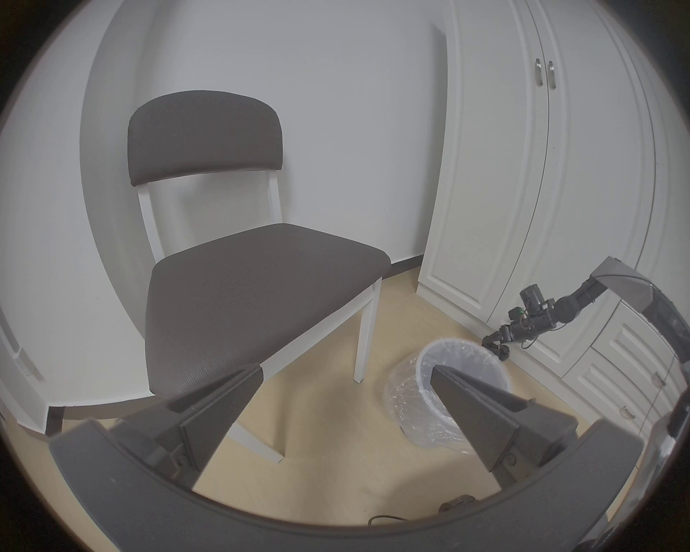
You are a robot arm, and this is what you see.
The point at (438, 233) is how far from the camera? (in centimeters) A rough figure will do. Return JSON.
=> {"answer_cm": 77}
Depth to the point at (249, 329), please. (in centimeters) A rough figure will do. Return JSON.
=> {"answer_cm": 17}
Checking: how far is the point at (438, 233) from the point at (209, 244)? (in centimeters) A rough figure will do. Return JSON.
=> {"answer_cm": 84}
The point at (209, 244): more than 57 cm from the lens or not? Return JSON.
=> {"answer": false}
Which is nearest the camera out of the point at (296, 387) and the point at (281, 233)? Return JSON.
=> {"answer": "point at (281, 233)"}
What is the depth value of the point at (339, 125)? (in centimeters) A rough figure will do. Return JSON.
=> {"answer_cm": 57}
